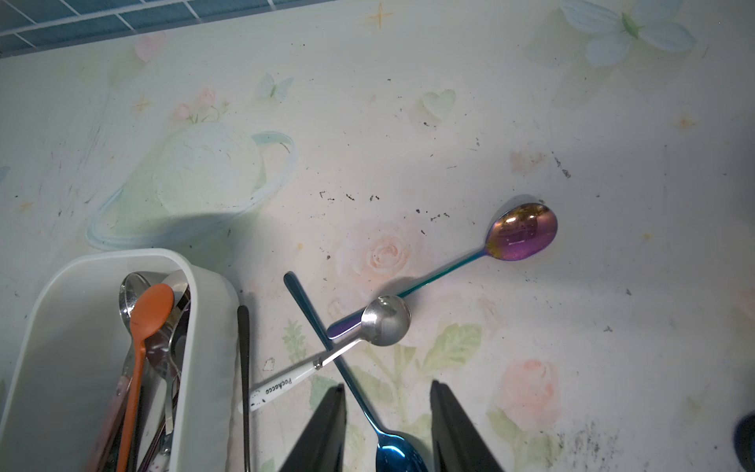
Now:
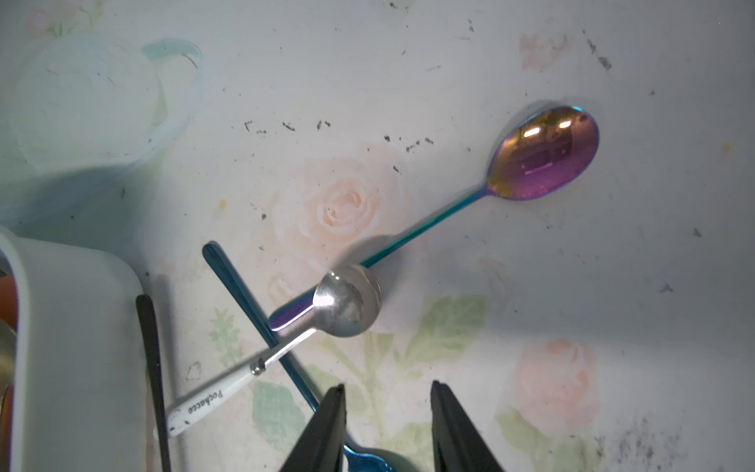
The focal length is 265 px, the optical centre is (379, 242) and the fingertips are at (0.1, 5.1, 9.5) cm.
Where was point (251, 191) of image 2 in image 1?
[320, 239]
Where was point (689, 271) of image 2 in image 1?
[624, 318]
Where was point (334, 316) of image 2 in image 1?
[375, 331]
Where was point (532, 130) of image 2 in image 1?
[511, 219]
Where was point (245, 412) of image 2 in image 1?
[304, 397]
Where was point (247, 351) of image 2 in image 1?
[309, 352]
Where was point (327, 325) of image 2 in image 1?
[370, 336]
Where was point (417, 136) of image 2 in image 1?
[438, 211]
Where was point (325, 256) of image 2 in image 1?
[370, 288]
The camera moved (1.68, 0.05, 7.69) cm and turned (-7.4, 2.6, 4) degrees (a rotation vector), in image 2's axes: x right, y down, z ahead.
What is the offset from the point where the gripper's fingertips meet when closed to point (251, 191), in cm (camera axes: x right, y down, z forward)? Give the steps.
Match in image 1: (320, 239)
Lens distortion: small
With the camera's turn undone = (320, 239) rotated by (7.4, -2.6, -4) degrees = (305, 209)
Disparity in x = 305 - 251 = 54 px
Pixels from centre = 305 - 379 = -74 px
Depth = (focal length * move right - pixels from centre * move ahead) / disparity = (265 * 1.68 - (-74) * 7.69) / 54 = (445.2 - (-569.06)) / 54 = 1014.26 / 54 = 18.8 cm
Right of the camera: about -9.1 cm
Down from the camera: about -3.4 cm
From the fingertips = (right, down, depth) - fingertips = (-9.1, -3.4, 18.8) - (0.1, 5.1, 9.5) = (-9.2, -8.5, 9.3) cm
Between the fingers? no
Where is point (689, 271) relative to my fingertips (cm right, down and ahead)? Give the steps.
Match in image 1: (624, 318)
Lens distortion: small
With the camera's turn undone = (624, 318) rotated by (7.4, -2.6, -4) degrees = (601, 264)
Disparity in x = 601 - 689 = -88 px
Pixels from centre = 601 - 379 = 222 px
Depth = (focal length * move right - pixels from centre * move ahead) / disparity = (265 * 1.68 - 222 * 7.69) / (-88) = (445.2 - 1707.18) / (-88) = -1261.98 / (-88) = 14.3 cm
Right of the camera: about 16.8 cm
Down from the camera: about 1.4 cm
From the fingertips = (right, down, depth) - fingertips = (16.8, 1.4, 14.3) - (0.1, 5.1, 9.5) = (16.7, -3.7, 4.8) cm
Between the fingers? no
